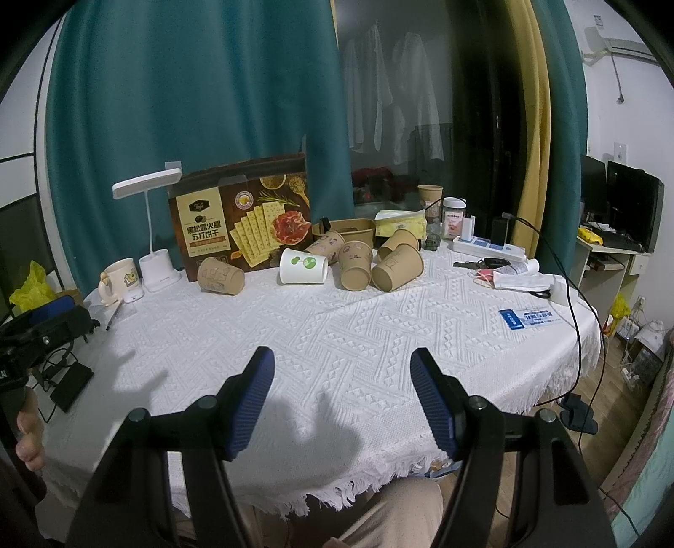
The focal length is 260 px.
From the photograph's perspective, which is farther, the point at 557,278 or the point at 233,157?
the point at 233,157

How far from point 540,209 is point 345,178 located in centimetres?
78.6

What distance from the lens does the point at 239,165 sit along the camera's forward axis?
481 mm

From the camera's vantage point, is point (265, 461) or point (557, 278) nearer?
point (265, 461)

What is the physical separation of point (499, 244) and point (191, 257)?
0.747 metres

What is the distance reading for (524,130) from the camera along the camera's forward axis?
693 millimetres

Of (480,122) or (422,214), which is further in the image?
(480,122)

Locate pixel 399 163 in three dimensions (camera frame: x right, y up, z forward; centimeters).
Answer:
(28.2, 57.6, 113.6)

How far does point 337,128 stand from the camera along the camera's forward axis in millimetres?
548

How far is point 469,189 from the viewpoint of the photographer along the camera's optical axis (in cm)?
108.9

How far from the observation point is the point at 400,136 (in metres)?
1.117

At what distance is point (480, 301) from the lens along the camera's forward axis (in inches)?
16.04

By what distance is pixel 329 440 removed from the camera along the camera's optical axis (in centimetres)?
22.5

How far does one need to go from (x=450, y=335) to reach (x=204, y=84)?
2.498 feet

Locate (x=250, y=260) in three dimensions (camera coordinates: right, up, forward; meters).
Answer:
(-0.213, 0.052, 0.579)

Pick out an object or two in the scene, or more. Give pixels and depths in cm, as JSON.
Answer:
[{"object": "brown cup", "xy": [221, 275], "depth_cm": 47.2}, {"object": "blue card", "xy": [531, 318], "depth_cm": 34.4}, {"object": "power strip", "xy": [489, 248], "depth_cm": 54.2}]

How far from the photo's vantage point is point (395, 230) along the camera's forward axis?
601mm

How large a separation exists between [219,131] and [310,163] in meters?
0.256
